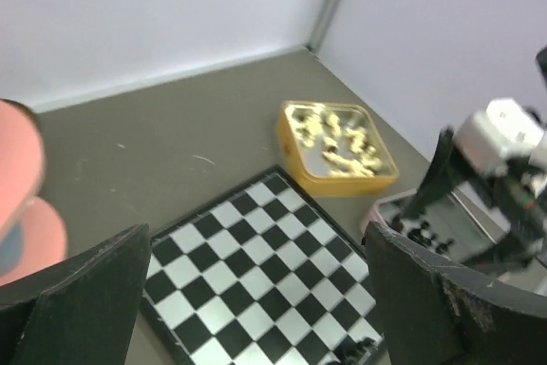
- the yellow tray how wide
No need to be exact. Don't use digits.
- Two hundred one millimetres
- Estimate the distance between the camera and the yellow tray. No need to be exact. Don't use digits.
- Six hundred eight millimetres
